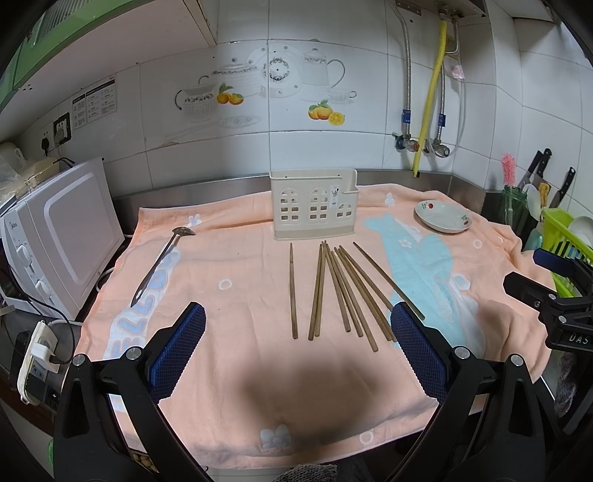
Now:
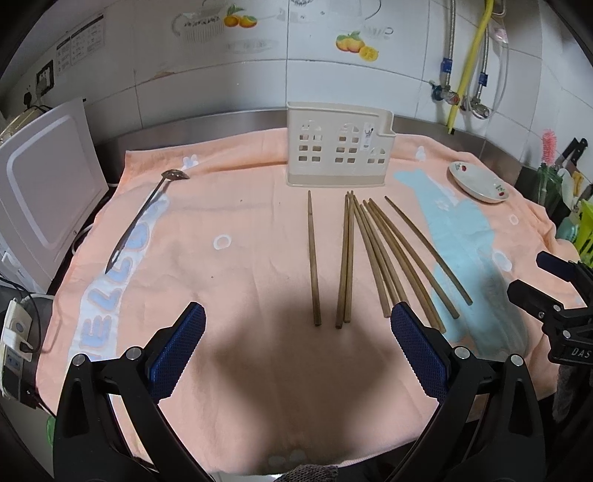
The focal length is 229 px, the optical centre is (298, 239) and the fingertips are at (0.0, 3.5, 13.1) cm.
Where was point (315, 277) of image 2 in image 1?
[294, 307]
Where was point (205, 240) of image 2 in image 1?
[211, 283]
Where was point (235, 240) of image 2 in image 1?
[234, 283]
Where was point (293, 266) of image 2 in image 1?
[278, 300]
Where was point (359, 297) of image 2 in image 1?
[327, 319]
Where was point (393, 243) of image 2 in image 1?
[356, 279]
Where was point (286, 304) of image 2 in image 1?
[273, 327]
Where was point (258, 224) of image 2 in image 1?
[251, 270]
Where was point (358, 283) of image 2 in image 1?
[326, 310]
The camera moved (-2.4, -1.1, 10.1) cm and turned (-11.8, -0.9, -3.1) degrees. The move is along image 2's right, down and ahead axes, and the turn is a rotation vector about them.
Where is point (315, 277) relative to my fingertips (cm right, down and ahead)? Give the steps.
In image 1: (294, 307)
Lens distortion: small
With the camera's turn undone = (294, 307) rotated by (11.8, 0.9, 3.1) degrees = (295, 258)
Shift in x = 295 - 315 = -20 px
Pixels from centre = 295 - 298 = -3 px
Depth = (focal length × move right - pixels from centre × move ahead) / shift = (229 × (-2.4) - (-3) × 10.1) / (-20) = (-549.6 - (-30.3)) / (-20) = -519.3 / (-20) = 26.0 cm
Right of the camera = (x - centre x) × depth / focal length = (315 - 298) × 26.0 / 229 = 1.9 cm
Down from the camera = (y - centre y) × depth / focal length = (277 - 239) × 26.0 / 229 = 4.3 cm
Offset = (right, down, depth) - fingertips = (1.9, 4.3, 26.0) - (0.0, 3.5, 13.1) = (1.9, 0.8, 12.9) cm
Would closing now pinch that exact spot? no
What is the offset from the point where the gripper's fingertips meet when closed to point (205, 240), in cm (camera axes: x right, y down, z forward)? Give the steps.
In image 1: (211, 283)
Lens distortion: too large to triangulate
Depth by eye ≈ 29.4 cm
Right of the camera ≈ -12.7 cm
Down from the camera ≈ 0.0 cm
Offset = (right, down, depth) - fingertips = (-12.7, 0.0, 29.4) - (0.0, 3.5, 13.1) = (-12.7, -3.5, 16.3) cm
Would closing now pinch that exact spot? no
